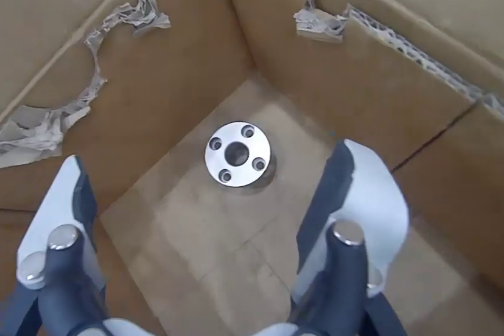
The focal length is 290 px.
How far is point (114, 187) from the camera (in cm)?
28.4
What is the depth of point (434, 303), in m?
0.192
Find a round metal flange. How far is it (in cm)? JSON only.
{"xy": [238, 154], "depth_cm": 25.1}
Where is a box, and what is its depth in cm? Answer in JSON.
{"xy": [32, 7], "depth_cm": 14.3}
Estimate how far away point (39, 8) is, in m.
0.145
